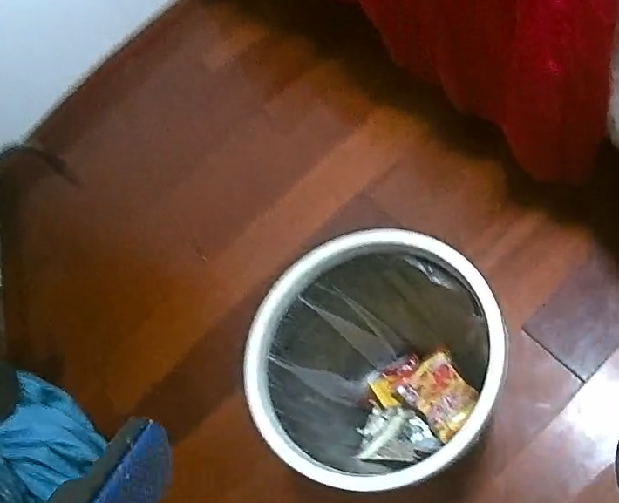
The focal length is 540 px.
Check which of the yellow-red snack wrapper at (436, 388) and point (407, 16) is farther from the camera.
point (407, 16)
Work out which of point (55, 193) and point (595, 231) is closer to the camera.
point (595, 231)
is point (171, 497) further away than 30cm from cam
yes
